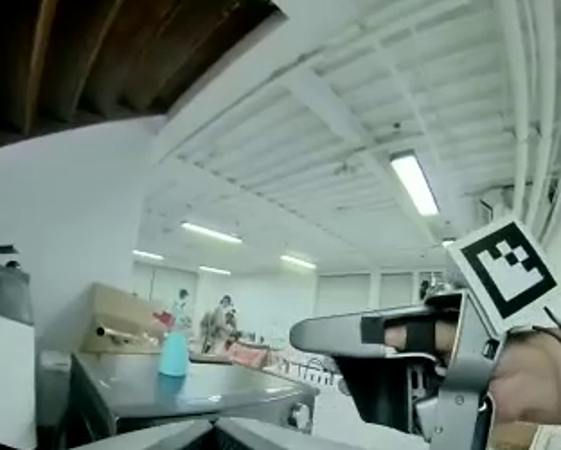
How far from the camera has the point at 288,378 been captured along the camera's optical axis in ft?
2.657

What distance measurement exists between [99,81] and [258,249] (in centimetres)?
435.8

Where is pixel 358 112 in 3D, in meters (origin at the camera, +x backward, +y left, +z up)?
(-2.256, -0.655, 0.924)

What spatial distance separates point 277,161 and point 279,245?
9.013 feet

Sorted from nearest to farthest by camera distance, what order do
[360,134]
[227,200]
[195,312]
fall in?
[360,134]
[227,200]
[195,312]

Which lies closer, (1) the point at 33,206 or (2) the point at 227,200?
(1) the point at 33,206

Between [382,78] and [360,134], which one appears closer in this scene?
[382,78]

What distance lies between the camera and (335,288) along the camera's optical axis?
582.1 cm

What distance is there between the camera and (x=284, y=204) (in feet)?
13.188

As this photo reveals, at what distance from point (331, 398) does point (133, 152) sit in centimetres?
334.8

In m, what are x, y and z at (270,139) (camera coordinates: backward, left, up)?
(-2.653, 0.079, 0.828)

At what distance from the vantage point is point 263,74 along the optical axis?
159.8cm

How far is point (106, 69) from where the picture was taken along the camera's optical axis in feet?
4.193

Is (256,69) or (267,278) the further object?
(267,278)

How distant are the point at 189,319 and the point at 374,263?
4.028 m

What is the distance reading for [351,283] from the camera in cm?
576.9

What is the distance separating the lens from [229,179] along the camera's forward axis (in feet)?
11.269

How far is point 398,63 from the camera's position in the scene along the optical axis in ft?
5.674

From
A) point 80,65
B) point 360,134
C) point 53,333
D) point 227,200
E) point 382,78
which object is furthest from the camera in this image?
point 227,200

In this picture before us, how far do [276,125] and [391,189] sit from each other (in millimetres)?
1364

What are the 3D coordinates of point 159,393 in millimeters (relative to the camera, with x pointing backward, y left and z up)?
(-466, 250, -360)

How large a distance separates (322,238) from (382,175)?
2.658m

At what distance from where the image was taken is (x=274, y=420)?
22.05 inches
